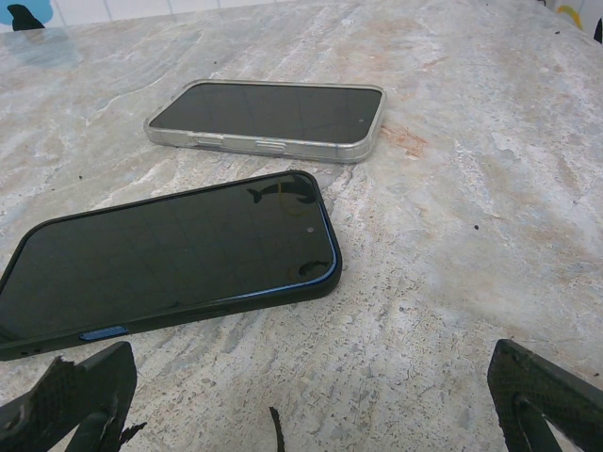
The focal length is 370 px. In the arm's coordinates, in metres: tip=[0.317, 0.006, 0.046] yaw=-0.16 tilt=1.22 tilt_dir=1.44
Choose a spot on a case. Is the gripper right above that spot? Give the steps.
Case: pixel (335, 153)
Where the gripper would land: (322, 411)
Gap right in the image ≈ 0.012 m
Gap up in the image ≈ 0.132 m
Image right, in the arm's axes = (cos(yaw), sin(yaw)) = (cos(-0.16), sin(-0.16)) = (0.987, -0.159)
Image up, in the arm's axes = (-sin(yaw), cos(yaw)) = (0.159, 0.987)
Move = gap right × image right + gap up × image up = 0.012 × (0.987, -0.159) + 0.132 × (0.159, 0.987) = (0.033, 0.128) m
Target = tip + move = (0.317, 0.006) + (0.033, 0.128) = (0.350, 0.134) m
Length of the move = √(0.033² + 0.128²) = 0.132 m
Lined up (within 0.02 m)? 0.132 ≥ 0.02, so no
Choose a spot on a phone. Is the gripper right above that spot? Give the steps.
Phone: pixel (243, 245)
Where the gripper would land: (322, 411)
Gap right in the image ≈ -0.032 m
Gap up in the image ≈ 0.066 m
Image right, in the arm's axes = (cos(yaw), sin(yaw)) = (cos(-0.16), sin(-0.16)) = (0.987, -0.159)
Image up, in the arm's axes = (-sin(yaw), cos(yaw)) = (0.159, 0.987)
Move = gap right × image right + gap up × image up = -0.032 × (0.987, -0.159) + 0.066 × (0.159, 0.987) = (-0.021, 0.070) m
Target = tip + move = (0.317, 0.006) + (-0.021, 0.070) = (0.296, 0.076) m
Length of the move = √((-0.021)² + 0.070²) = 0.073 m
Lined up (within 0.02 m)? 0.073 ≥ 0.02, so no
